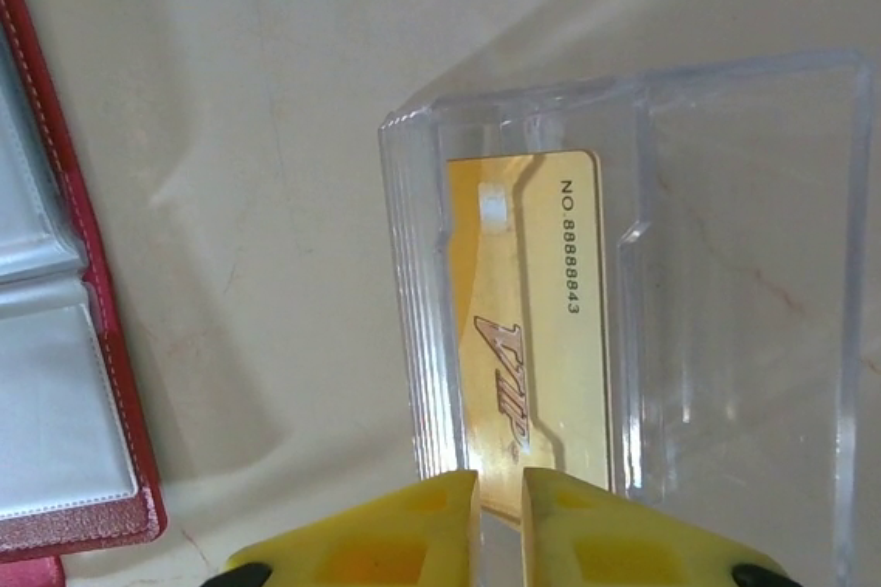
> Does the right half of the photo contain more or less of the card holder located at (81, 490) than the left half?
less
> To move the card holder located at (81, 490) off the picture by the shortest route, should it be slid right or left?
left
